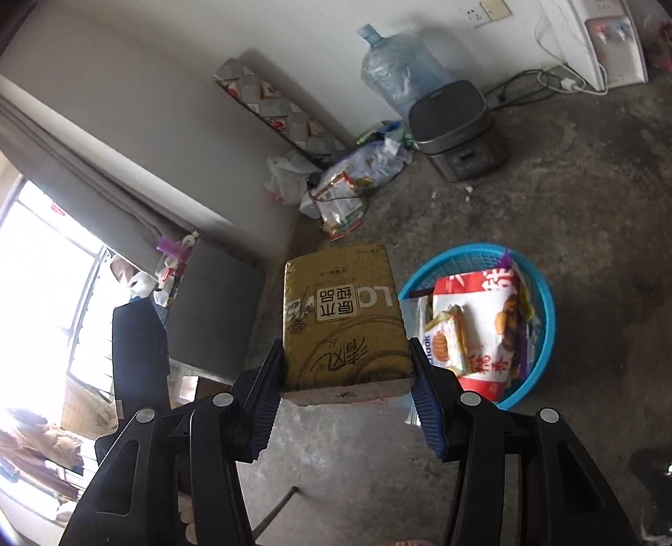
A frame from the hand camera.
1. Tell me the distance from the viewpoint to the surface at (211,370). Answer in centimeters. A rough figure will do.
Approx. 104 cm
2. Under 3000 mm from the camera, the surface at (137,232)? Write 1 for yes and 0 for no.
1
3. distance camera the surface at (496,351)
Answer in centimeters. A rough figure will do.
Approx. 27 cm
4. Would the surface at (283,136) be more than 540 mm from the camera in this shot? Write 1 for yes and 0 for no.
1
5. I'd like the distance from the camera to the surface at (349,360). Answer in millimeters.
Approx. 103 mm
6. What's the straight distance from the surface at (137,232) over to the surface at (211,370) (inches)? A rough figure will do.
Approx. 32 in
